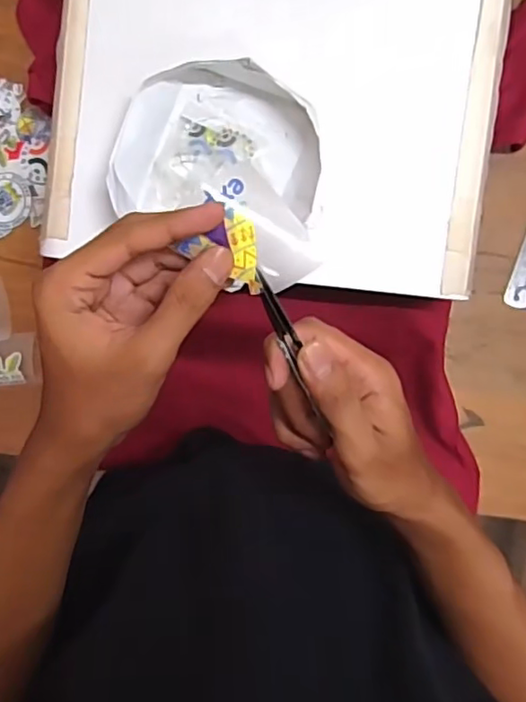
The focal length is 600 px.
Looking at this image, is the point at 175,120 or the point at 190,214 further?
the point at 175,120

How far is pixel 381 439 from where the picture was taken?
324 mm

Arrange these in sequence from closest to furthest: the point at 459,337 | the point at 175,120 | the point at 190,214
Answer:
the point at 190,214 → the point at 175,120 → the point at 459,337

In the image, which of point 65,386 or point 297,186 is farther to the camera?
point 297,186

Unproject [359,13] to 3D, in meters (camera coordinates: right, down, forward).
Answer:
(0.084, -0.306, 0.562)

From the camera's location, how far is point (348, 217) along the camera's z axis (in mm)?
565

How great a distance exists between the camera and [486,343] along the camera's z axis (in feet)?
2.439

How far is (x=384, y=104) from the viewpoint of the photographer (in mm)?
571

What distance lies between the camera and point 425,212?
1.864 ft

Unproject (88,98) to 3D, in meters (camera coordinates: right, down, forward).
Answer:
(-0.164, -0.235, 0.538)

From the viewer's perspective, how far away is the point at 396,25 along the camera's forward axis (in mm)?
563

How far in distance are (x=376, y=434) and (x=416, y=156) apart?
0.342 meters

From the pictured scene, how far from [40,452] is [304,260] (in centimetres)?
16.9

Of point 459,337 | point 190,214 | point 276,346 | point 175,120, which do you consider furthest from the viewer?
point 459,337

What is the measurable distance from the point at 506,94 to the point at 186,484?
58.2 cm

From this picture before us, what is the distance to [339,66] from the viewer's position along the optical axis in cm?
56.7

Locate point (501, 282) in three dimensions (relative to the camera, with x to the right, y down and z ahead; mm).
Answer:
(272, -80, 742)

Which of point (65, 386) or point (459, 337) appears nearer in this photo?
point (65, 386)

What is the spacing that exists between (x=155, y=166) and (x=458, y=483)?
1.652 ft

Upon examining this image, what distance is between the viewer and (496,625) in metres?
0.380

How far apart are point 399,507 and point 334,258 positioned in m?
0.284

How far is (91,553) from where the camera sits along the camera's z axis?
0.413 meters

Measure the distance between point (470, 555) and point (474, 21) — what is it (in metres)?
0.460
